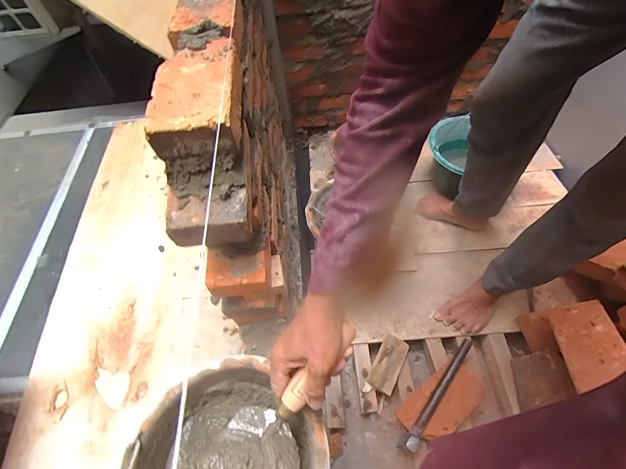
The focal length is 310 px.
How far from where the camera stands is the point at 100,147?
110.2 centimetres

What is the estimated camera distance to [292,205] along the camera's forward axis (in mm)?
1143

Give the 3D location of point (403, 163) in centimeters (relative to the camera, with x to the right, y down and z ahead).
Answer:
(9.1, -7.2, 31.2)

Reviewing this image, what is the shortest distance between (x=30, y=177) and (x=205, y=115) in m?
1.07

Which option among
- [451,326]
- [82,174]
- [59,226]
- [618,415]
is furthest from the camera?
[82,174]

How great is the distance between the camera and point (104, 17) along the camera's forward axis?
97.3cm

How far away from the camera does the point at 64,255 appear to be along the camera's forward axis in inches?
35.65

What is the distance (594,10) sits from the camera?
1.415ft

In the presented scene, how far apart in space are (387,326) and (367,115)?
66.5cm

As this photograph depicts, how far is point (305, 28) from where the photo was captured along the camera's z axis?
3.206ft

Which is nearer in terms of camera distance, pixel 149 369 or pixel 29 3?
pixel 149 369

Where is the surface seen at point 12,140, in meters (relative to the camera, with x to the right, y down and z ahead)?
(-1.056, -0.331, 1.083)

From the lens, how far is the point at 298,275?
1004mm

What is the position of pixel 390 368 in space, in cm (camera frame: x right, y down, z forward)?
(18.8, 32.4, 74.3)

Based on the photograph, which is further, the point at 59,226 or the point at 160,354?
the point at 59,226

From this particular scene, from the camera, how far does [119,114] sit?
4.313 ft

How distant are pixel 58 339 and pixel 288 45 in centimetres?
104.5

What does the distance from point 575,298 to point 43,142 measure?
177.9 centimetres

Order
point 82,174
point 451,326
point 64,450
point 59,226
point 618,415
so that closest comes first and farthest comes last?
point 618,415 → point 64,450 → point 451,326 → point 59,226 → point 82,174

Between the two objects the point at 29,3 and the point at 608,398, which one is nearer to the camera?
the point at 608,398

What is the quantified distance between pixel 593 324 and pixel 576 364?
3.74 inches

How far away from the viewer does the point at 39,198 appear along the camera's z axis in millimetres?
1014

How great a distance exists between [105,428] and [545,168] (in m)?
1.48
